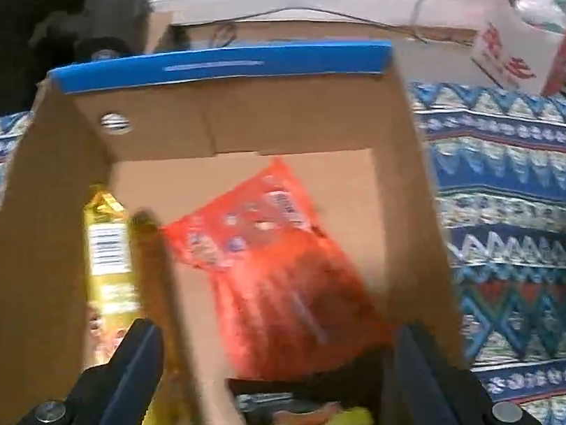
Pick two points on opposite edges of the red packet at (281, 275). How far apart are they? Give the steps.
True size: about 9.0 cm
Edges: (215, 309), (340, 245)
Size in pixels = sqrt((340 - 215)^2 + (309 - 245)^2) = 140 px
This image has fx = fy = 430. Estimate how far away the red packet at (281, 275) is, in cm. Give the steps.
Depth = focal length * true size / size in pixels = 430 * 9.0 / 140 = 27.6 cm
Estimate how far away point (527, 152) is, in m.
0.323
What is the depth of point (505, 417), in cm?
6.8
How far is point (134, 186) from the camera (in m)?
0.331
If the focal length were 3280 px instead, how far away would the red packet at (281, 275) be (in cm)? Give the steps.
Depth = focal length * true size / size in pixels = 3280 * 9.0 / 140 = 210.9 cm
